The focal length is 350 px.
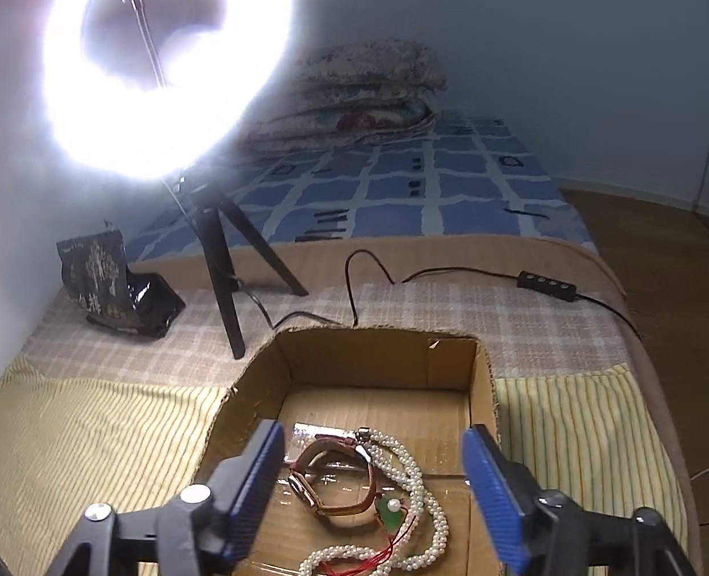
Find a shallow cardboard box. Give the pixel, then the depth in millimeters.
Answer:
(484,394), 214 millimeters

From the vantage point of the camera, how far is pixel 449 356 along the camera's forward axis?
0.251 m

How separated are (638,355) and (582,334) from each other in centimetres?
7.5

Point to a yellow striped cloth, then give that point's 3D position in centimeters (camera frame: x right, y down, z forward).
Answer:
[79,451], at (-31.0, 16.6, 27.1)

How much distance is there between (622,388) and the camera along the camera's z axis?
228 millimetres

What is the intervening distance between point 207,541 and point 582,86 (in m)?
1.709

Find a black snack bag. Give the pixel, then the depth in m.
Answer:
(108, 290), 0.385 m

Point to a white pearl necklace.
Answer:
(423,508)

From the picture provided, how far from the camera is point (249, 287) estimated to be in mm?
455

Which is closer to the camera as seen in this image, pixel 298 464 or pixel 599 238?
pixel 298 464

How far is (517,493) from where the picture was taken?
69 mm

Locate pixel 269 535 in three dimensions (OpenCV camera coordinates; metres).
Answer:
(-0.062, 0.168, 0.195)

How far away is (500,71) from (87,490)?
167.1cm

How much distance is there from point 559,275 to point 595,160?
136.0cm

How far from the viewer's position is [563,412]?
0.758 feet

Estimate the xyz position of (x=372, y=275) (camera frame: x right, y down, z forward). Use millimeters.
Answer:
(22, -15, 426)

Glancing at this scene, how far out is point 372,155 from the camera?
0.897 m

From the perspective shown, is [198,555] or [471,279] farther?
[471,279]

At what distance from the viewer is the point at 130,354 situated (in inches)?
15.19

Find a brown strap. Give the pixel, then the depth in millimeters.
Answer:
[335, 485], 221 millimeters

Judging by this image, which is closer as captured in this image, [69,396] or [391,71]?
[69,396]

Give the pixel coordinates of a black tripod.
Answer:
[228,279]

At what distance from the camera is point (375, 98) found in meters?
0.900
